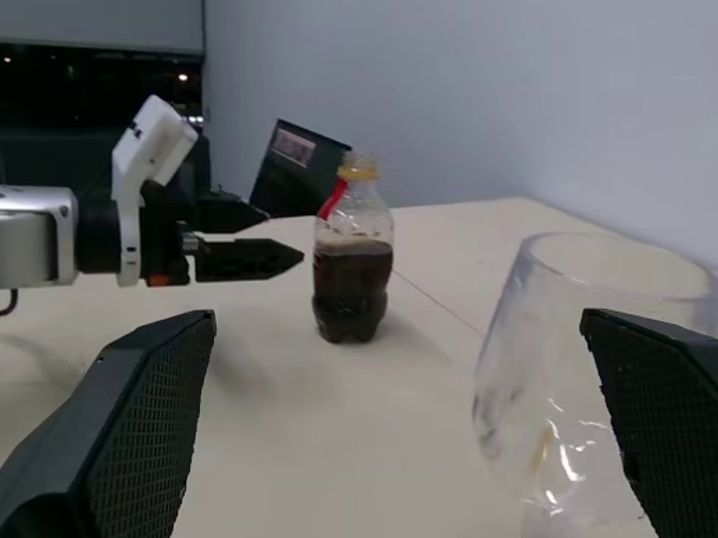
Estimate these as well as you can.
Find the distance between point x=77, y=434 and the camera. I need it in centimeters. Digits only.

6.0

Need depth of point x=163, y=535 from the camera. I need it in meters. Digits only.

0.074

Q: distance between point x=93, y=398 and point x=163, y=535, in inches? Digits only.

0.9

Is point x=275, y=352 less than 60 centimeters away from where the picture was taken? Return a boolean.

true

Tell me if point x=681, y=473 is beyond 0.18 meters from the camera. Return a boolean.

false

